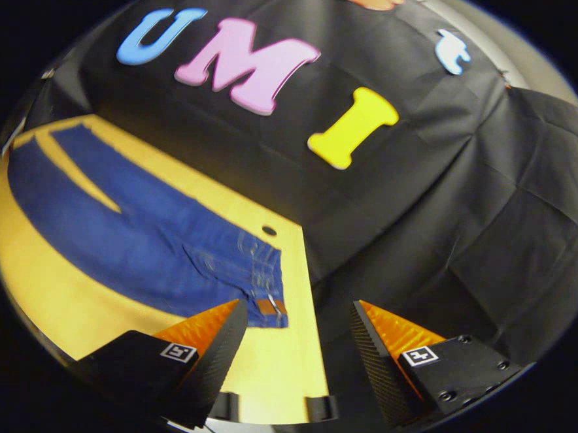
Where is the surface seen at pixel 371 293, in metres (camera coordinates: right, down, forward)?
(0.296, 0.318, 0.671)

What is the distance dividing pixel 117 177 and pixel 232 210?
1.250 ft

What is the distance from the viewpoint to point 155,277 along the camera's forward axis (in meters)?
0.296

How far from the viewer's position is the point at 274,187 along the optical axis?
69.0cm

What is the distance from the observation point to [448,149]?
522 mm

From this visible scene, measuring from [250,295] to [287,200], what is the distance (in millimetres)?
415

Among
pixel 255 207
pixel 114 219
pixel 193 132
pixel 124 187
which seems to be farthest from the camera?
pixel 255 207

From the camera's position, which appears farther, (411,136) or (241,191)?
(241,191)

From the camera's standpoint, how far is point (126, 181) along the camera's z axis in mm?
433

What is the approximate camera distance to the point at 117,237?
0.291 m

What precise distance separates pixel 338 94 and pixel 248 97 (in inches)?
9.92

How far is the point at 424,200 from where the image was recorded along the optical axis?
61.6cm

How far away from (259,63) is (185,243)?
1.831ft

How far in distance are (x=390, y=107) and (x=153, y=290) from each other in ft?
2.442

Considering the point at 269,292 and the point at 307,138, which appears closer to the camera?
the point at 269,292

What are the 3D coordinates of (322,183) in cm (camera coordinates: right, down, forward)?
(10.7, -12.1, 66.7)

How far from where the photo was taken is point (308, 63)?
42.1cm

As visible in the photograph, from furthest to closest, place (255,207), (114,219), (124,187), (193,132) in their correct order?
(255,207), (193,132), (124,187), (114,219)

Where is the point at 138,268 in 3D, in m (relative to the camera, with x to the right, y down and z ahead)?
(-0.262, 0.103, 0.287)

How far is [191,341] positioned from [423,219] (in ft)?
2.412

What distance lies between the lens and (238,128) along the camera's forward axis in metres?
0.558

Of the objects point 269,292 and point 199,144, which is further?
point 199,144

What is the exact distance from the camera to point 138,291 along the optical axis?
253mm
